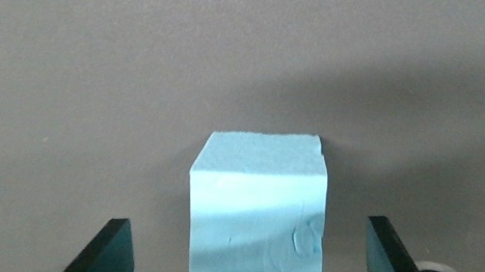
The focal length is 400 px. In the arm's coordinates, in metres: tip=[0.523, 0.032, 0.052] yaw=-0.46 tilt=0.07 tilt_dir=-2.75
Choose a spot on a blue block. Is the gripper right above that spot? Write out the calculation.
Blue block: pixel (260, 220)
Spot straight below the gripper: (251, 243)
Offset right in the image ≈ 0.004 m
Offset up in the image ≈ 0.011 m
Image right, in the arm's axes = (cos(yaw), sin(yaw)) = (cos(-0.46), sin(-0.46)) = (0.896, -0.444)
Image up, in the arm's axes = (-sin(yaw), cos(yaw)) = (0.444, 0.896)
Move = offset right × image right + offset up × image up = 0.004 × (0.896, -0.444) + 0.011 × (0.444, 0.896) = (0.008, 0.008) m
Target = tip + move = (0.523, 0.032) + (0.008, 0.008) = (0.531, 0.040) m
Length of the move = √(0.008² + 0.008²) = 0.011 m
Lined up (within 0.02 m)? 0.011 < 0.02, so yes
